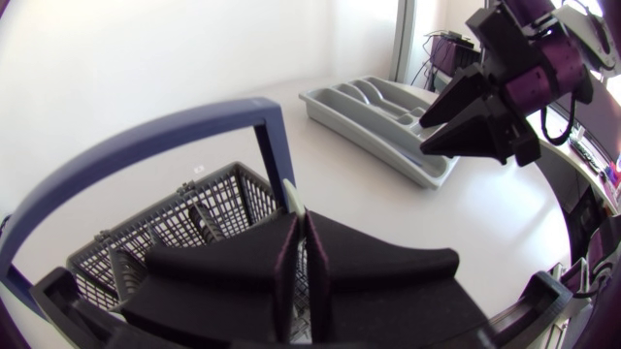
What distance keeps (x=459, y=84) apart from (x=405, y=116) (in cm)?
28.7

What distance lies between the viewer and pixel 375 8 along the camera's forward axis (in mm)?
814

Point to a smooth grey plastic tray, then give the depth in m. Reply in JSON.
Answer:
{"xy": [364, 137], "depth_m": 0.383}

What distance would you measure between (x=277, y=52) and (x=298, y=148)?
0.42m

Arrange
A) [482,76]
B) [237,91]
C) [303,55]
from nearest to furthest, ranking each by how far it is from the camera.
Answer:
[482,76], [237,91], [303,55]

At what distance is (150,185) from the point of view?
1.105 feet

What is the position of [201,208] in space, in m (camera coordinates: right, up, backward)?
(-0.086, -0.043, -0.171)

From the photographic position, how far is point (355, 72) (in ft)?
3.13

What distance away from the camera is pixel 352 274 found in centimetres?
3.9

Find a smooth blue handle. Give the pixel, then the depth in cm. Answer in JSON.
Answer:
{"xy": [275, 145], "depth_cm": 9.6}

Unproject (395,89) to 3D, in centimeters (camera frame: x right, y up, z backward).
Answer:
(27.0, 19.7, -57.1)

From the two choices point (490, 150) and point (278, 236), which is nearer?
point (278, 236)

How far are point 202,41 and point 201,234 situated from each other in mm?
537

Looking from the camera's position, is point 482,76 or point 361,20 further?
point 361,20

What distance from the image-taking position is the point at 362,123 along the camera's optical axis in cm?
47.6

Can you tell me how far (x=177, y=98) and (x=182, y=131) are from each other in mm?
576

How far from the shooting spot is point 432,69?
107.0 cm

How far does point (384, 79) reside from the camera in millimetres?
1142

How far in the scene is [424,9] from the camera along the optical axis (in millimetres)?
1089
